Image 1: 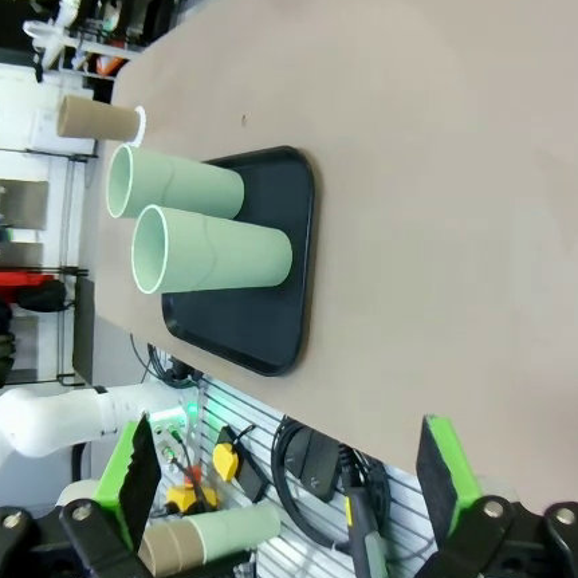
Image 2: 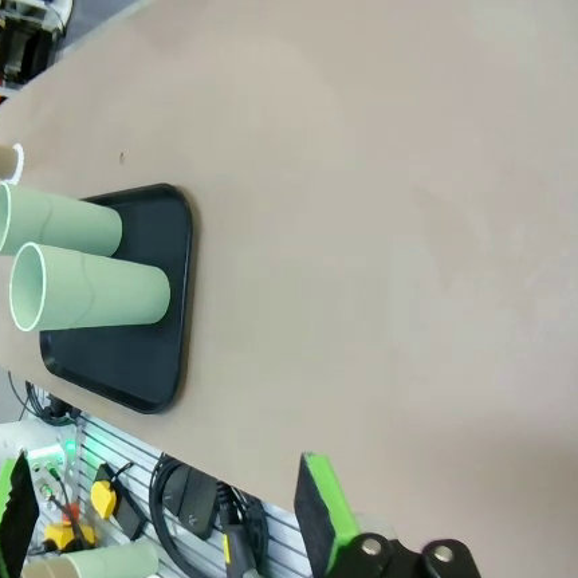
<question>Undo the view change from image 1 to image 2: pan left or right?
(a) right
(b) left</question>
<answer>(b) left</answer>
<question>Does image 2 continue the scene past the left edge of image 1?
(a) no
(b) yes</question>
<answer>(a) no</answer>
